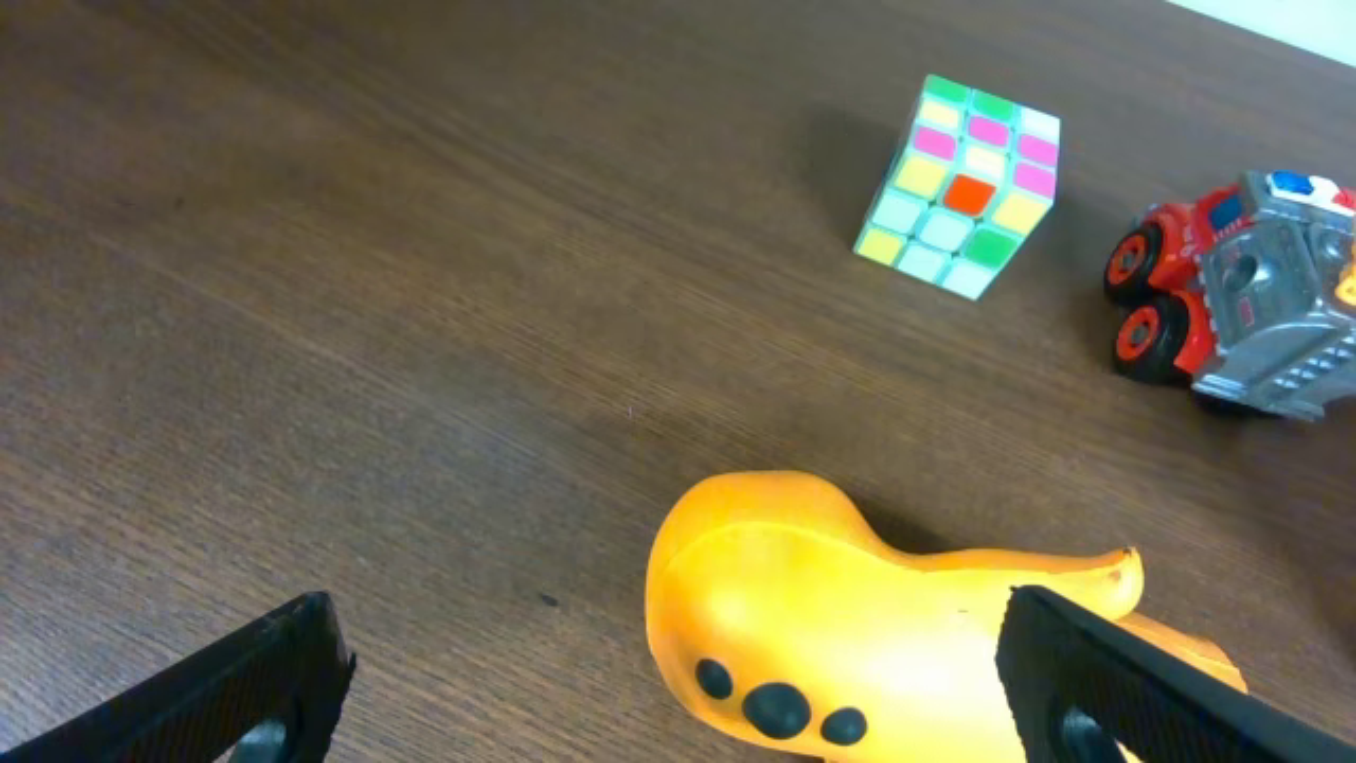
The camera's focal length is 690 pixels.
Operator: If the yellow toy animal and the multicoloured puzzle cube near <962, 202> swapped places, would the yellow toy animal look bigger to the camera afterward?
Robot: No
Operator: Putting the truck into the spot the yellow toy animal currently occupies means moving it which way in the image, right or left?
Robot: Left
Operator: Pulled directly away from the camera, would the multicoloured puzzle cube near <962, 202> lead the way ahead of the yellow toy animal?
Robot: Yes
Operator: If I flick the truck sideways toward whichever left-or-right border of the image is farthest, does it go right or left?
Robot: Left
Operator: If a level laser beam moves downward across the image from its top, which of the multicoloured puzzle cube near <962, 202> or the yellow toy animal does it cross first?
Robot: The multicoloured puzzle cube
